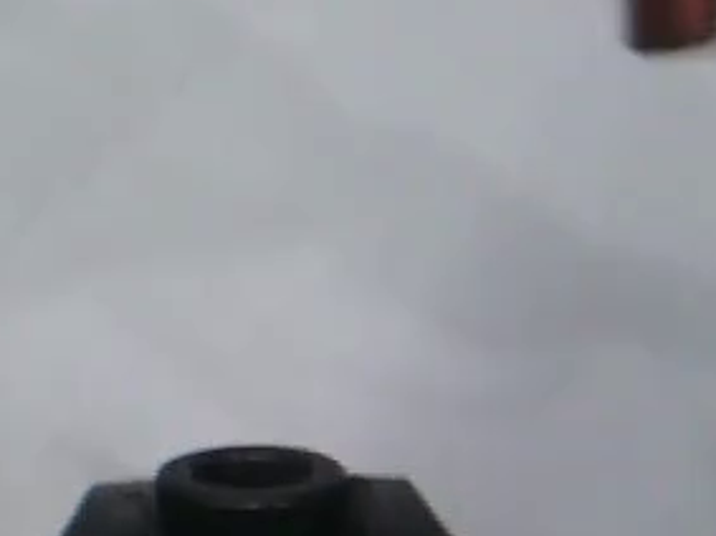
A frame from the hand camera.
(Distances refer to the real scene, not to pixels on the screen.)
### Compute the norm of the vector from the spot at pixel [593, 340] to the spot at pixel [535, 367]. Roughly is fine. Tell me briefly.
Somewhere around 0.04 meters.

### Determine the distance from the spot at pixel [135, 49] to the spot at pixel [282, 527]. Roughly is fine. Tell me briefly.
Just about 0.49 meters.

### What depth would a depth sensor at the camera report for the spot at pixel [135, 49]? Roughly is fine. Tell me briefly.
Estimated at 0.57 meters.

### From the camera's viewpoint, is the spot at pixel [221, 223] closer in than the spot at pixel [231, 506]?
nope

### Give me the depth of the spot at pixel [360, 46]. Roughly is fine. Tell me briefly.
0.65 meters, roughly.

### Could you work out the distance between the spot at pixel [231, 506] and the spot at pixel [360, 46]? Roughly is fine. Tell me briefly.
approx 0.56 meters

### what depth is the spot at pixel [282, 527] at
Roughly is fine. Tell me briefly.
Roughly 0.11 meters from the viewpoint.

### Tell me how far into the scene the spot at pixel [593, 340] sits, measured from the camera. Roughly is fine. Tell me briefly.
0.56 meters or so.

